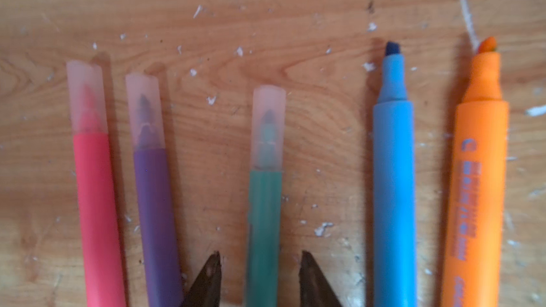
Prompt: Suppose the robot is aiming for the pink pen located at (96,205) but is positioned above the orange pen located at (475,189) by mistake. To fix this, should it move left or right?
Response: Left

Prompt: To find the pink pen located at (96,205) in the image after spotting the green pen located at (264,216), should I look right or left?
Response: Left

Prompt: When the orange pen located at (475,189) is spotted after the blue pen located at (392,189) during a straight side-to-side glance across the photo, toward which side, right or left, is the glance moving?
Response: Right

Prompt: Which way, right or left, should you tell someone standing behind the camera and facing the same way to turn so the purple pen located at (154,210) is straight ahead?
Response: Left

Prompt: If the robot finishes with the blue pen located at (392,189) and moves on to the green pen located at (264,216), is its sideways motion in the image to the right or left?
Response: Left

